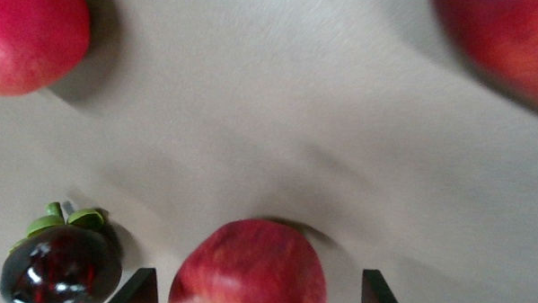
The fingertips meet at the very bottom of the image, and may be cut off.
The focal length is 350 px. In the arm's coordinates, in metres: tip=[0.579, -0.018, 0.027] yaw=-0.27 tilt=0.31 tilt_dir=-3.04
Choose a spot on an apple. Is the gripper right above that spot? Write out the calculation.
Apple: at (247, 292)
Where the gripper would land: (259, 288)
Gap right in the picture: about 0.006 m, ignoring height (the point only appears left of the landing spot because of the viewpoint)
Gap up in the picture: about 0.017 m
Picture right, in the arm's axes = (cos(yaw), sin(yaw)) = (cos(-0.27), sin(-0.27)) = (0.964, -0.267)
Picture up, in the arm's axes = (-sin(yaw), cos(yaw)) = (0.267, 0.964)
Move = gap right * picture right + gap up * picture up = 0.006 * (0.964, -0.267) + 0.017 * (0.267, 0.964) = (0.010, 0.015) m
Target = tip + move = (0.579, -0.018) + (0.010, 0.015) = (0.589, -0.003) m
Length of the move = sqrt(0.010^2 + 0.015^2) = 0.018 m
Lined up (within 0.02 m)? 0.018 < 0.02, so yes
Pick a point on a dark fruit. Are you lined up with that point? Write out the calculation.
Dark fruit: at (58, 268)
Where the gripper would land: (259, 288)
Gap right in the picture: about -0.113 m
Gap up in the picture: about 0.000 m
Picture right, in the arm's axes = (cos(yaw), sin(yaw)) = (cos(-0.27), sin(-0.27)) = (0.964, -0.267)
Picture up, in the arm's axes = (-sin(yaw), cos(yaw)) = (0.267, 0.964)
Move = gap right * picture right + gap up * picture up = -0.113 * (0.964, -0.267) + 0.000 * (0.267, 0.964) = (-0.109, 0.030) m
Target = tip + move = (0.579, -0.018) + (-0.109, 0.030) = (0.470, 0.012) m
Length of the move = sqrt((-0.109)^2 + 0.030^2) = 0.113 m
Lined up (within 0.02 m)? 0.113 >= 0.02, so no
